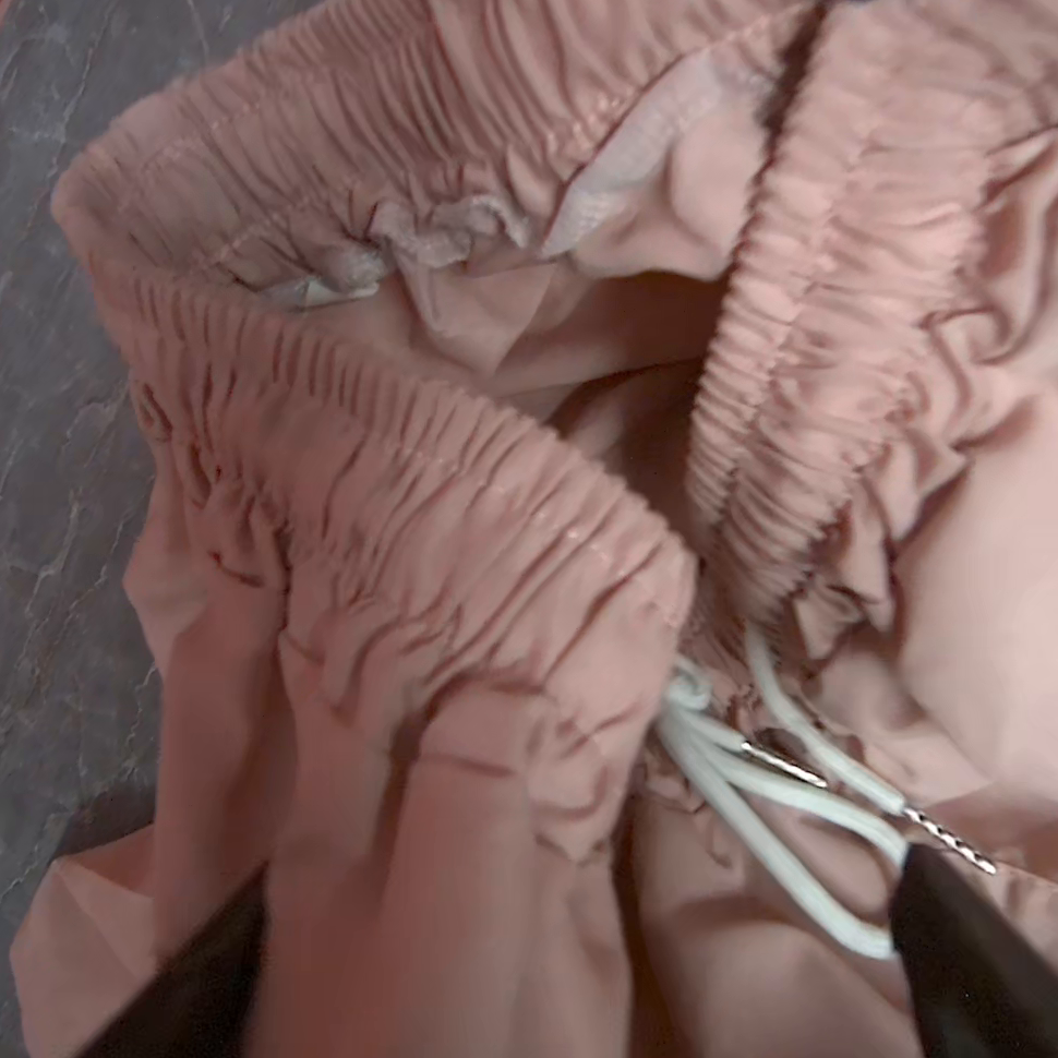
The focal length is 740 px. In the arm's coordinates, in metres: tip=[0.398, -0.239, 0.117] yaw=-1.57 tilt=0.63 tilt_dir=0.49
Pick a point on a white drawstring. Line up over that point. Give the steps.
White drawstring: pixel (752, 784)
Where the gripper would land: (696, 749)
Gap right in the image ≈ 0.012 m
Gap up in the image ≈ -0.006 m
Image right, in the arm's axes = (cos(yaw), sin(yaw)) = (cos(-1.57), sin(-1.57)) = (0.001, -1.000)
Image up, in the arm's axes = (-sin(yaw), cos(yaw)) = (1.000, 0.001)
Move = gap right · image right + gap up · image up = 0.012 · (0.001, -1.000) + (-0.006) · (1.000, 0.001) = (-0.006, -0.012) m
Goal = tip + move = (0.398, -0.239) + (-0.006, -0.012) = (0.392, -0.251) m
Distance to move = √((-0.006)² + (-0.012)²) = 0.013 m
Lined up to begin with (within 0.02 m)? 0.013 < 0.02, so yes
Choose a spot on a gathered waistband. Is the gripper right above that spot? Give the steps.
Gathered waistband: pixel (446, 490)
Where the gripper would land: (696, 749)
Gap right in the image ≈ -0.015 m
Gap up in the image ≈ 0.049 m
Image right, in the arm's axes = (cos(yaw), sin(yaw)) = (cos(-1.57), sin(-1.57)) = (0.001, -1.000)
Image up, in the arm's axes = (-sin(yaw), cos(yaw)) = (1.000, 0.001)
Move = gap right · image right + gap up · image up = -0.015 · (0.001, -1.000) + 0.049 · (1.000, 0.001) = (0.049, 0.015) m
Goal = tip + move = (0.398, -0.239) + (0.049, 0.015) = (0.447, -0.224) m
Distance to move = √(0.049² + 0.015²) = 0.051 m
Lined up (within 0.02 m)? 0.051 ≥ 0.02, so no
